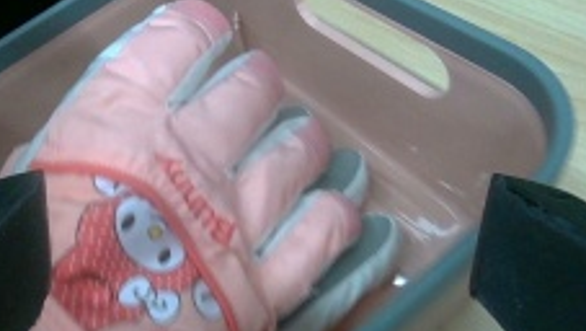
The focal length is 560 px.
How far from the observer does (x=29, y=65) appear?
0.238 metres

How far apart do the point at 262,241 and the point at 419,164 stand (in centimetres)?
9.8

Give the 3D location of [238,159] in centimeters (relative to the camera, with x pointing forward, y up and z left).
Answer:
(18.6, 0.2, 1.8)

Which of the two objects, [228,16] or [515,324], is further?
[228,16]

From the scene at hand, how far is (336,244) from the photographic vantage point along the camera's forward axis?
19.7 cm

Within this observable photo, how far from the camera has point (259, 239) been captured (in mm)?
181

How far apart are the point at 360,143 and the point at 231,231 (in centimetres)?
12.3

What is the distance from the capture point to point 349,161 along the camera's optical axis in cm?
24.6

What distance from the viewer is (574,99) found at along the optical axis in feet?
0.930

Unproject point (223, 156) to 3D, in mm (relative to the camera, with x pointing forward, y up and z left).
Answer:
(180, 3, 23)

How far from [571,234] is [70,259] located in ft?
0.381

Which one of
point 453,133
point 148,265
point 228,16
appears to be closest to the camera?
point 148,265

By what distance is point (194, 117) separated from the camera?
176 mm

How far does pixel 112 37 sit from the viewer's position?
0.849ft

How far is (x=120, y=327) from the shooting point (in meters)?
0.139

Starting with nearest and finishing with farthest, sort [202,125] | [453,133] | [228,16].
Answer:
[202,125], [453,133], [228,16]

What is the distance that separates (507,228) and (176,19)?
14.4 centimetres

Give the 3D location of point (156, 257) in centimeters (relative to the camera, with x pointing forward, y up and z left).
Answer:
(15.5, -2.6, 3.9)

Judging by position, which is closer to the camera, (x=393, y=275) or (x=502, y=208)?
(x=502, y=208)

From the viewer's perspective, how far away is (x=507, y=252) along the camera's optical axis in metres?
0.086

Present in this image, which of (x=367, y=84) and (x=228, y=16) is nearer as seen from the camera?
(x=367, y=84)

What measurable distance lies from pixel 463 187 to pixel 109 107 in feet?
0.477

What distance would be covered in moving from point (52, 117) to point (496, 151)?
0.492ft
